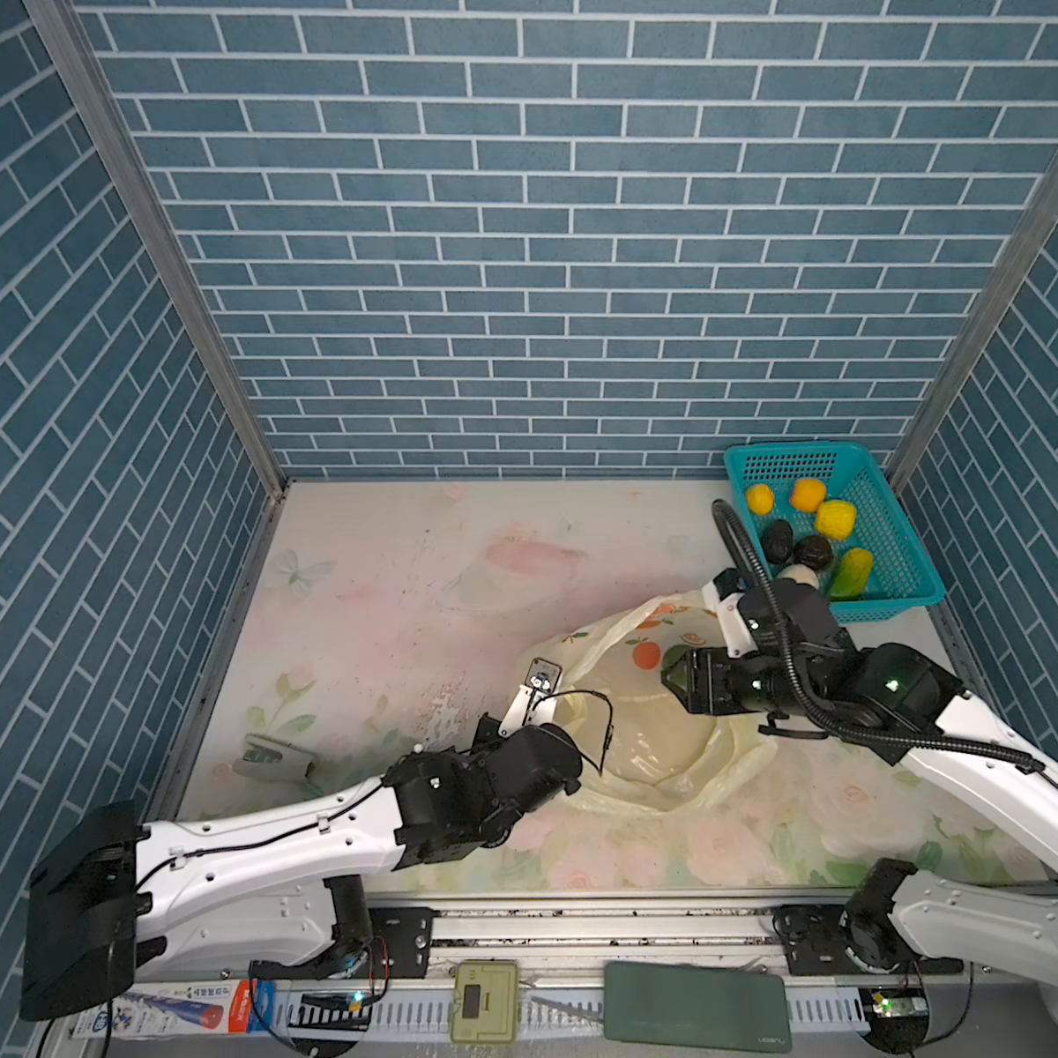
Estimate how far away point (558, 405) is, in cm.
114.8
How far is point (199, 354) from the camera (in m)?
1.03
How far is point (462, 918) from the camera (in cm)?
78.2
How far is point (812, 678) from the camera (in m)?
0.54
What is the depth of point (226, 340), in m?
1.04
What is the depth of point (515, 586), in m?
1.09
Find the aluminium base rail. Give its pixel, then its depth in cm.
(558, 945), 76.8 cm
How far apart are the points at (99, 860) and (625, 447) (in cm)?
96.9
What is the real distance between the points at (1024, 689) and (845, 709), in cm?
62.4
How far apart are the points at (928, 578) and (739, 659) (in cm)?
50.9
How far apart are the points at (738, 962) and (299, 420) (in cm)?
106.2
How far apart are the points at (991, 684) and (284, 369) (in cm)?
124.9
